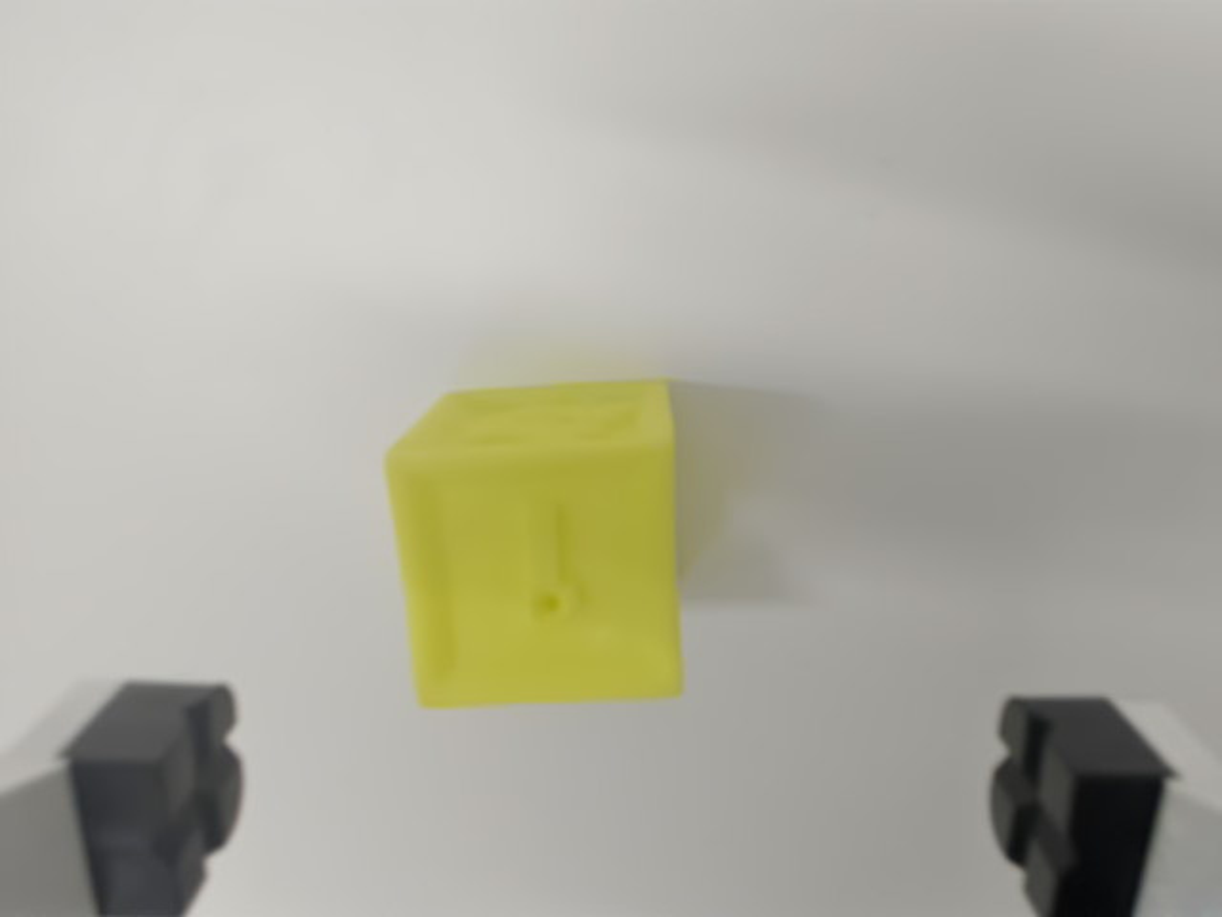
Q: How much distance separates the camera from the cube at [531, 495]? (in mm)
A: About 185 mm
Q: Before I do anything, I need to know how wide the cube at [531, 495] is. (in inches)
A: About 2.1 in
